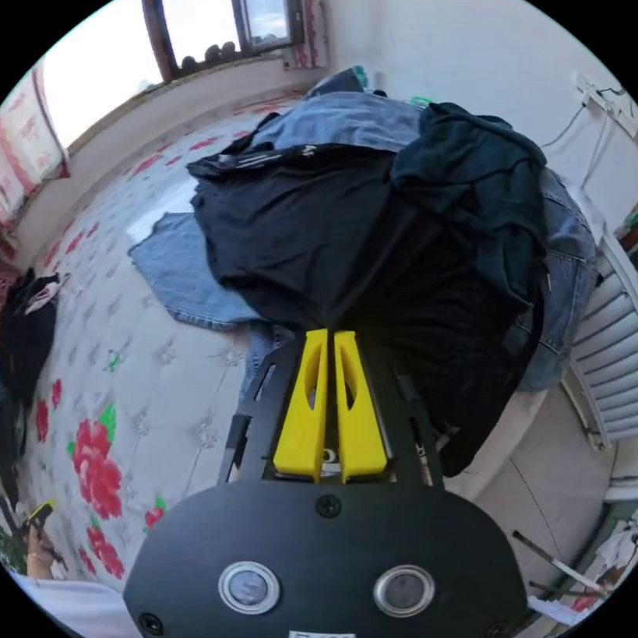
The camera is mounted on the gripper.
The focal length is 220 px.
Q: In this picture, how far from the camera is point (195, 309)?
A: Looks like 13.5in.
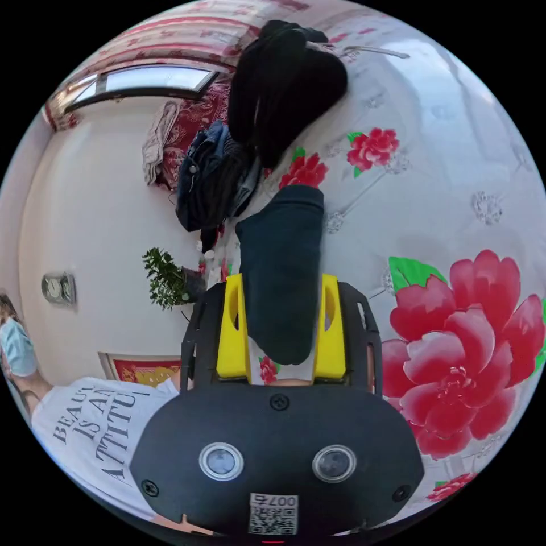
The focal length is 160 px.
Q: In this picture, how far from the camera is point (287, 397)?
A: Looks like 1.8in.
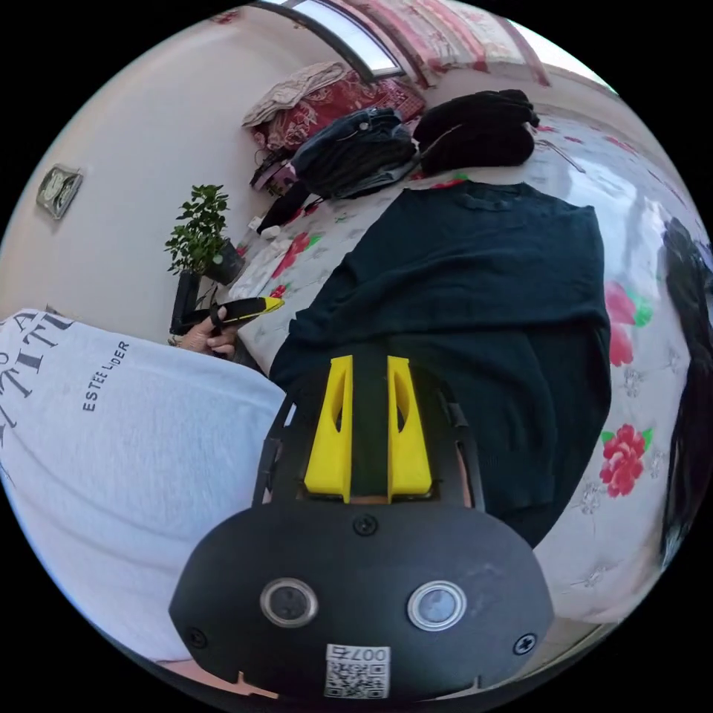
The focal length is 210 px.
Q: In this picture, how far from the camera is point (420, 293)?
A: Looks like 12.4in.
